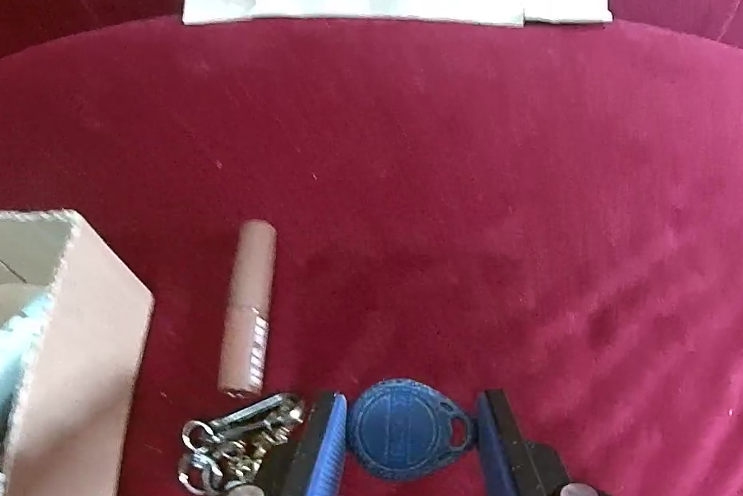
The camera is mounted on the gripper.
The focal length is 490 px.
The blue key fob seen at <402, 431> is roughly 2.9 cm across.
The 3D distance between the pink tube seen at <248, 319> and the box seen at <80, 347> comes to 6.8 cm.
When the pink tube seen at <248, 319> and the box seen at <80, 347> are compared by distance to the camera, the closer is the box.
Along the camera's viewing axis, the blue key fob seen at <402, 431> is 12.1 cm out.
